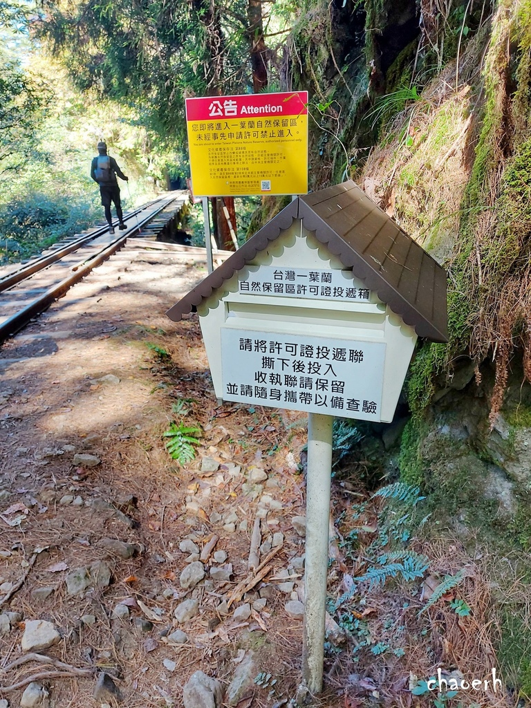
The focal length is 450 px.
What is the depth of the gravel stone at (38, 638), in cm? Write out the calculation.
Edges: (22, 636), (60, 636)
Physical size ≈ 22.5 cm
Size in the image = 60 − 22 = 38 px
Depth = focal length × physical size ÷ size in the image = 450 × 22.5 ÷ 38 = 266.4 cm
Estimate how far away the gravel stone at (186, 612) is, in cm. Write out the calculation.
Edges: (175, 617), (198, 602)
Physical size ≈ 19.1 cm
Size in the image = √((198 − 175)² + (617 − 602)²) = 27 px
Depth = focal length × physical size ÷ size in the image = 450 × 19.1 ÷ 27 = 318.3 cm
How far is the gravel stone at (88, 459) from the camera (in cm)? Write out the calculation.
Edges: (72, 459), (101, 462)
Physical size ≈ 24.9 cm
Size in the image = √((101 − 72)² + (462 − 459)²) = 29 px
Depth = focal length × physical size ÷ size in the image = 450 × 24.9 ÷ 29 = 386.4 cm
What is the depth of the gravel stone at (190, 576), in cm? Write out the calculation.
Edges: (180, 585), (203, 564)
Physical size ≈ 23.2 cm
Size in the image = √((203 − 180)² + (585 − 564)²) = 31 px
Depth = focal length × physical size ÷ size in the image = 450 × 23.2 ÷ 31 = 336.8 cm
